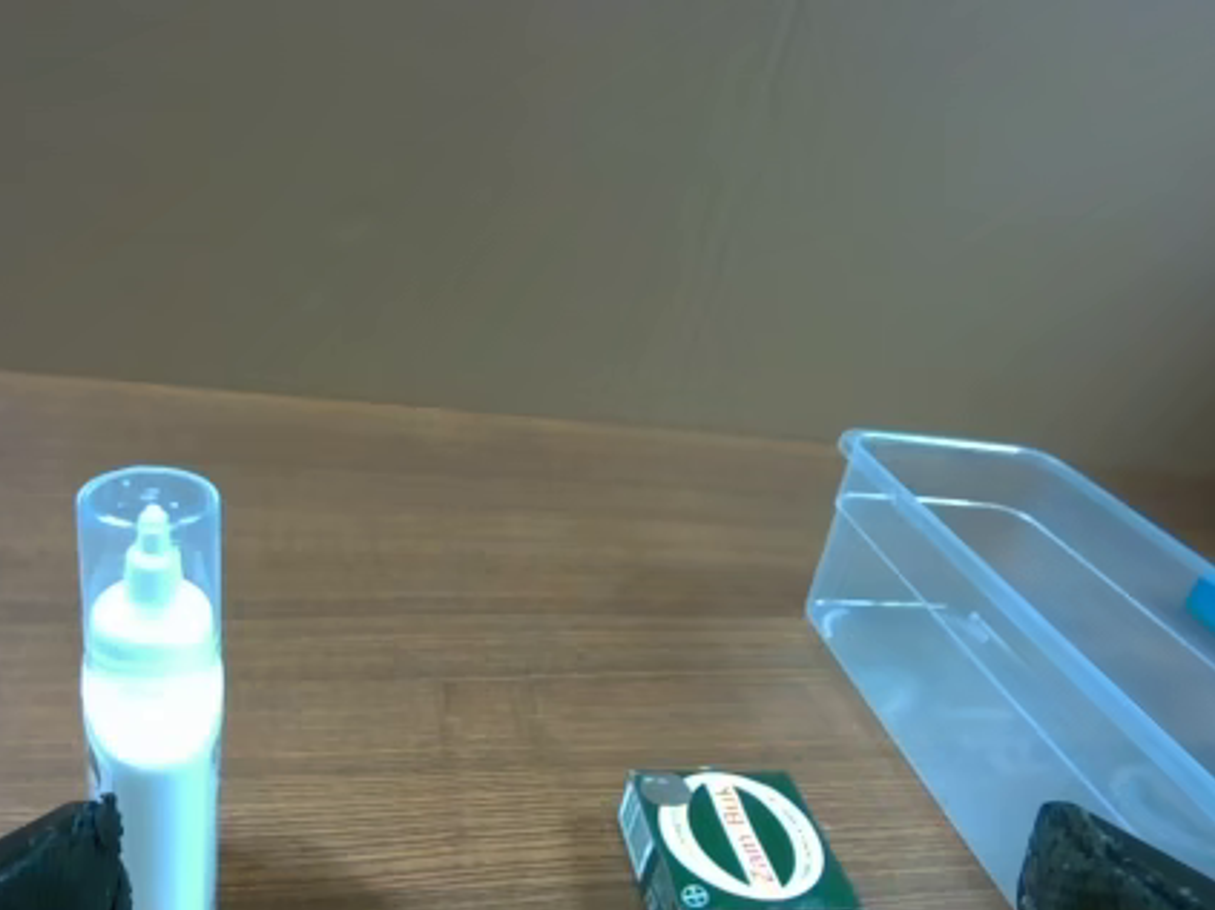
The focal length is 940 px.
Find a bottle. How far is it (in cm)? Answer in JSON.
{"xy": [153, 676], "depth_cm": 19.9}
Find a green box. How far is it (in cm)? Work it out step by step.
Pixel: (739, 876)
Endpoints: (636, 873), (836, 862)
Span in pixels = √((836 - 636)² + (873 - 862)²) = 200 px
Real span ≈ 6.6 cm
Distance = focal length × real span / span in pixels = 940 × 6.6 / 200 = 31.0 cm
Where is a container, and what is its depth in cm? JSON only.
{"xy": [1046, 678], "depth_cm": 32.6}
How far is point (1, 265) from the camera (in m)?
0.521
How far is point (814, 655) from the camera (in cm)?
45.7
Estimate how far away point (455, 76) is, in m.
0.518
